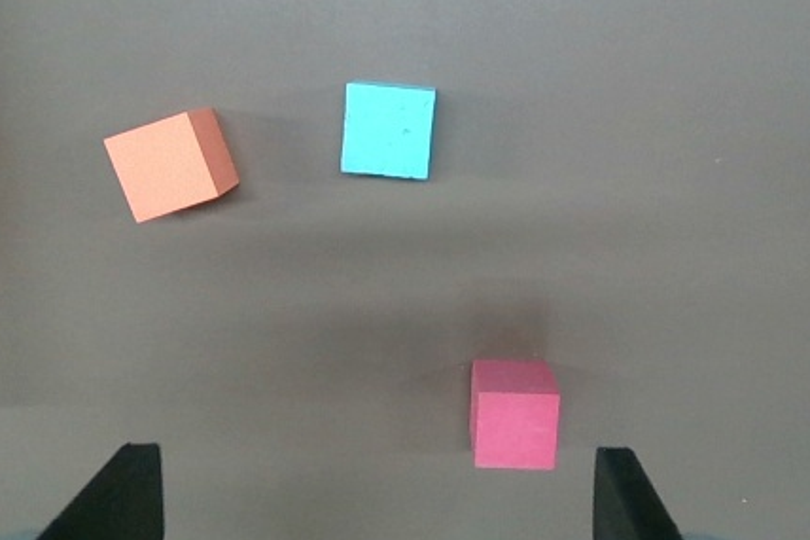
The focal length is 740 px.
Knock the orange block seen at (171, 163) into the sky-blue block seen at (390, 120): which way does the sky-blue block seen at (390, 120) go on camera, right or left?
right
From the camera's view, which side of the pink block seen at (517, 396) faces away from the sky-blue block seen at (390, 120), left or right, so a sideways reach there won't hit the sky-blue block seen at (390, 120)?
right
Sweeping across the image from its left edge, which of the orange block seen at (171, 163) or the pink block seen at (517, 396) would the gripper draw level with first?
the orange block
